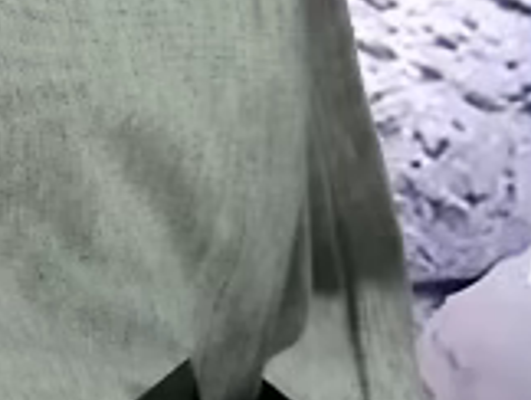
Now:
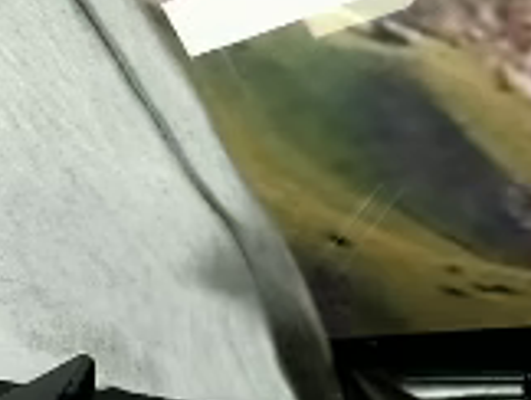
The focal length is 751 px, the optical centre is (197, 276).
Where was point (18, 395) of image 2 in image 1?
on the gripper
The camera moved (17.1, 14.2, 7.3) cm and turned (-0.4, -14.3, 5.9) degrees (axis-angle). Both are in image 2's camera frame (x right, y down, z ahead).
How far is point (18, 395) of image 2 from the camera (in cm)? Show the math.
Match in image 1: it moves with the camera, so can't triangulate
Depth ≈ 14.0 cm
